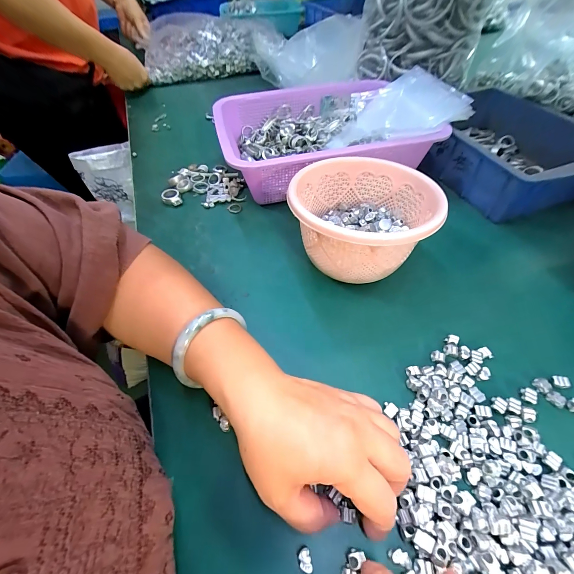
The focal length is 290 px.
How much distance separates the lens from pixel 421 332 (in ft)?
0.942

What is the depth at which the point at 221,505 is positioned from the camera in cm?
20.5

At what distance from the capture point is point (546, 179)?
13.08 inches

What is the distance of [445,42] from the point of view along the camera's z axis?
1.559 ft

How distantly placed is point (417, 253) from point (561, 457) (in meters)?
0.213

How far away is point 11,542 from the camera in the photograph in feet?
0.380

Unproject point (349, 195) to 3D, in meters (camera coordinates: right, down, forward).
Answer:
(0.077, -0.113, 0.358)

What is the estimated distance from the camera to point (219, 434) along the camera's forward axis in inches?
9.16

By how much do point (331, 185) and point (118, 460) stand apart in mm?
322

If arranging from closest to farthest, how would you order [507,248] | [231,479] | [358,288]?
1. [231,479]
2. [358,288]
3. [507,248]

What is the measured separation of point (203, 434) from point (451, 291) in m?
0.281

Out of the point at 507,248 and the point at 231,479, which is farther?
the point at 507,248

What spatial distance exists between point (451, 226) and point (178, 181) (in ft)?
1.277

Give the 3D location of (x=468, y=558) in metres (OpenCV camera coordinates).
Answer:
(0.113, 0.169, 0.180)

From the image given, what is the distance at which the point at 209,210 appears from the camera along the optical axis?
1.365 feet

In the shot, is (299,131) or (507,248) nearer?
(507,248)

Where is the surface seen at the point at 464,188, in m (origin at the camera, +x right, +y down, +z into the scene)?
(0.251, -0.139, 0.411)

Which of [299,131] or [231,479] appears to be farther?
[299,131]

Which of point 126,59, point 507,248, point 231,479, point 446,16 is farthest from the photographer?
point 126,59

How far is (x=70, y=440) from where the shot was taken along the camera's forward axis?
0.486 ft

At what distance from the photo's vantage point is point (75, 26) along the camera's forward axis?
0.560 metres

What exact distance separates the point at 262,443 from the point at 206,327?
9.0 cm

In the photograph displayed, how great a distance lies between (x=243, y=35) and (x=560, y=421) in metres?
0.908
